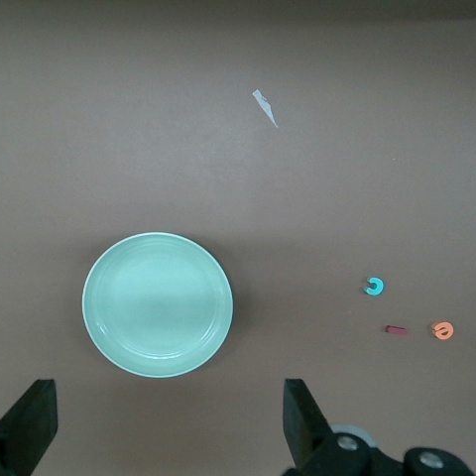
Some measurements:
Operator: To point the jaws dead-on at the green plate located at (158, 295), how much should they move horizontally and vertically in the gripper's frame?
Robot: Move 4cm to the left and 4cm down.
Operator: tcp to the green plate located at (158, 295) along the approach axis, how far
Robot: Close to 36cm.
